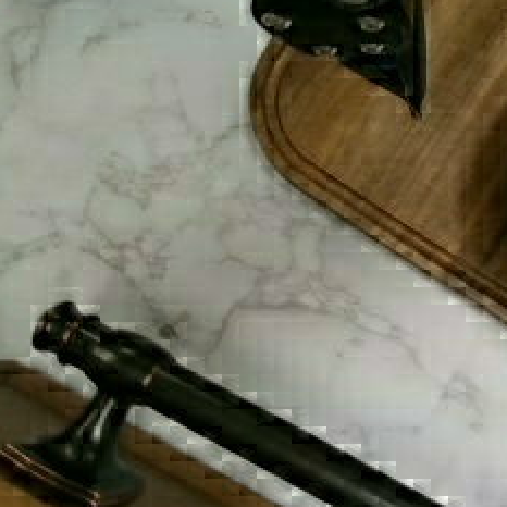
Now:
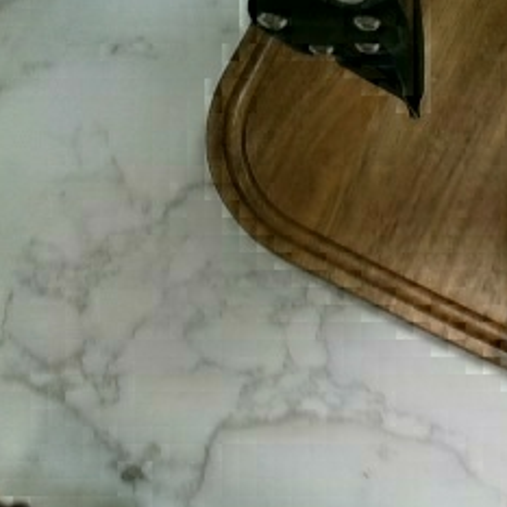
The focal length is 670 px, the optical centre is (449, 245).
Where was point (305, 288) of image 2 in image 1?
[311, 211]
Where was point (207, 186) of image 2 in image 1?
[247, 126]
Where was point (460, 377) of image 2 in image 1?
[418, 292]
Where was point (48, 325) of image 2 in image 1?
[119, 216]
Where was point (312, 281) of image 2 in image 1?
[317, 207]
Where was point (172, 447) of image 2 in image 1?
[199, 315]
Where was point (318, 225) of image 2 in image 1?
[325, 165]
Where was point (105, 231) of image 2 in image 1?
[168, 152]
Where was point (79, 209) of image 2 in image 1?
[150, 133]
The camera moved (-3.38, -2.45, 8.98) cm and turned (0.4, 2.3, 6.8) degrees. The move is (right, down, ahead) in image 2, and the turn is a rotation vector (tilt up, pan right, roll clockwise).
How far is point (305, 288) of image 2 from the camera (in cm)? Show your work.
Same point in image 1: (311, 211)
Lens distortion: small
Corrected for the turn = (311, 211) rotated by (-0.4, -2.3, -6.8) degrees = (280, 234)
Parallax in y = 234 - 288 = -54 px
Pixels from centre = 234 - 245 = -11 px
Depth = (focal length · move down - pixels from centre · move ahead) / parallax = (670 · (-2.45) - (-11) · 8.98) / (-54) = (-1641.5 - (-98.78)) / (-54) = -1542.72 / (-54) = 28.6 cm
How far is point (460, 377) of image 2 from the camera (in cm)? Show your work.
Same point in image 1: (418, 292)
Lens distortion: small
Corrected for the turn = (418, 292) rotated by (-0.4, -2.3, -6.8) degrees = (397, 302)
Parallax in y = 302 - 377 = -75 px
Pixels from centre = 302 - 245 = 57 px
Depth = (focal length · move down - pixels from centre · move ahead) / parallax = (670 · (-2.45) - 57 · 8.98) / (-75) = (-1641.5 - 511.86) / (-75) = -2153.36 / (-75) = 28.7 cm
